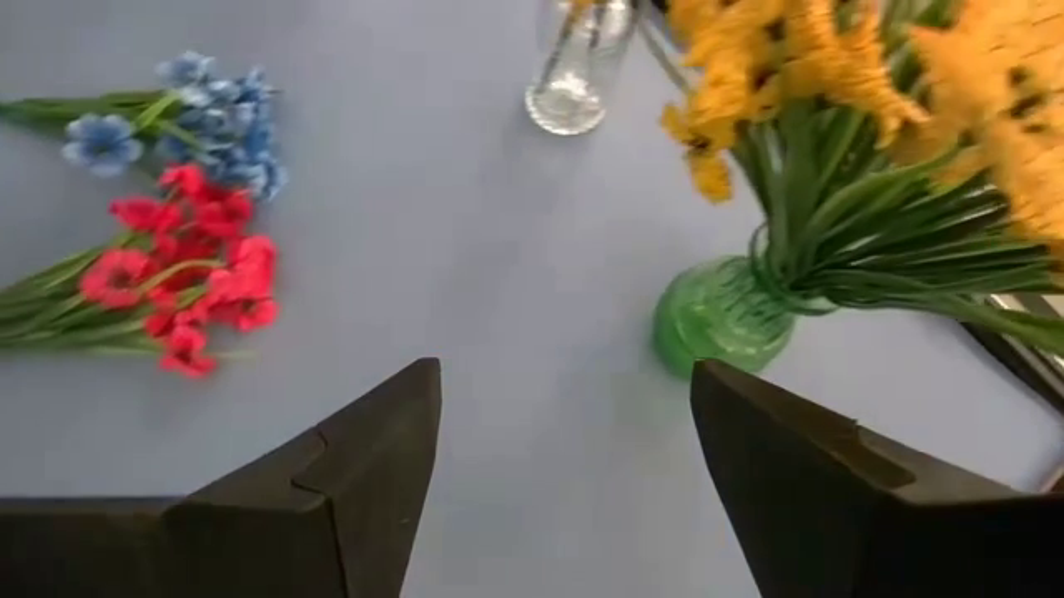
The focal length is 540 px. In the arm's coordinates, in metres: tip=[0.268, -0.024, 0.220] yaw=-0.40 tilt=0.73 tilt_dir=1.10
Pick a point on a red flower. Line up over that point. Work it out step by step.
Red flower: pixel (123, 266)
Going straight down, the gripper lands at: (524, 464)
Gap right in the image ≈ -0.230 m
Gap up in the image ≈ 0.099 m
Image right, in the arm's axes = (cos(yaw), sin(yaw)) = (cos(-0.40), sin(-0.40)) = (0.921, -0.389)
Image up, in the arm's axes = (-sin(yaw), cos(yaw)) = (0.389, 0.921)
Move = gap right * image right + gap up * image up = -0.230 * (0.921, -0.389) + 0.099 * (0.389, 0.921) = (-0.173, 0.181) m
Target = tip + move = (0.268, -0.024) + (-0.173, 0.181) = (0.095, 0.157) m
Length of the move = sqrt((-0.173)^2 + 0.181^2) = 0.250 m
Already lined up (within 0.02 m)? 0.250 >= 0.02, so no
